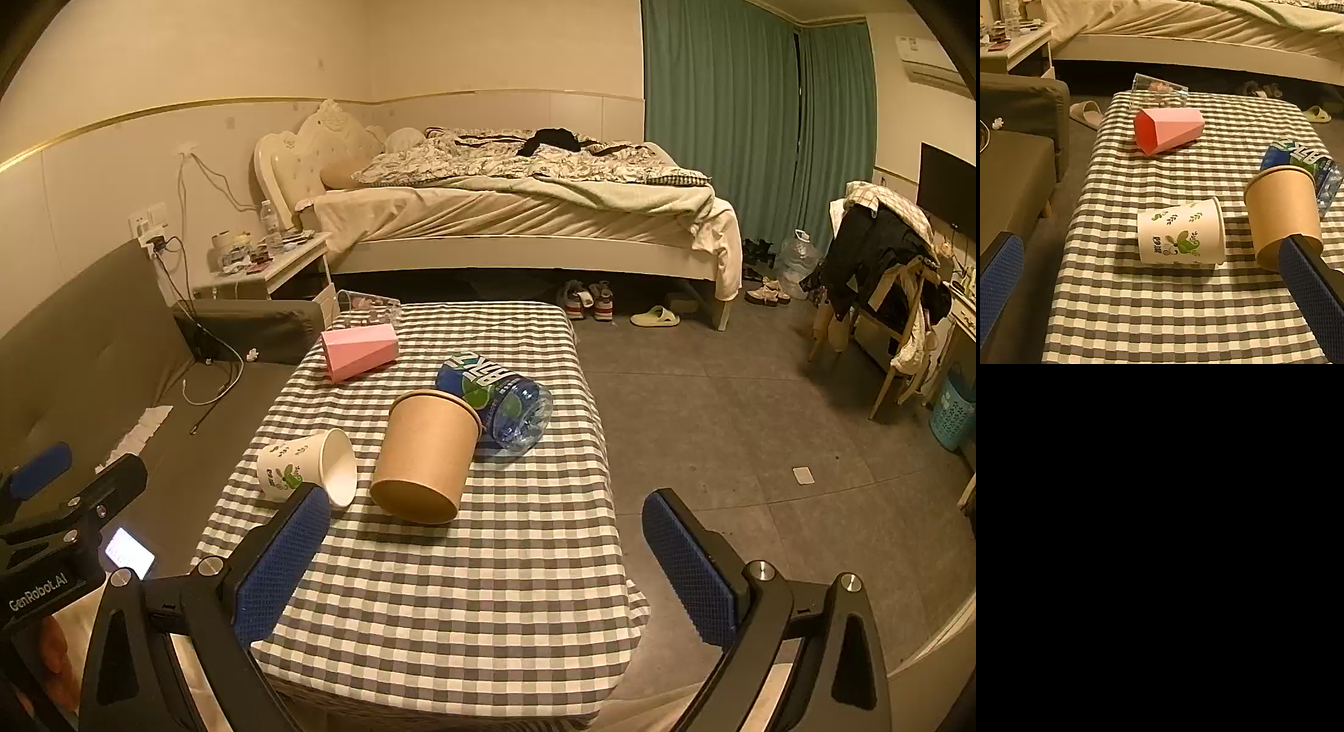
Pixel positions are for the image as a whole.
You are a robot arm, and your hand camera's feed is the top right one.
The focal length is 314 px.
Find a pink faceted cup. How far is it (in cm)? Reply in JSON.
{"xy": [1169, 131], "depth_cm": 44.4}
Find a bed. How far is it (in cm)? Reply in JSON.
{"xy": [1203, 12], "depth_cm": 138.0}
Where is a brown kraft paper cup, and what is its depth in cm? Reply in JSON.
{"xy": [1284, 213], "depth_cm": 28.2}
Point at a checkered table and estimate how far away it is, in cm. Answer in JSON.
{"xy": [1187, 333], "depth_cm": 24.8}
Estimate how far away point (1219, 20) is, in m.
1.386
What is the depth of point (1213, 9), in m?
1.368
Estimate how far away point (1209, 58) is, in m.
1.470
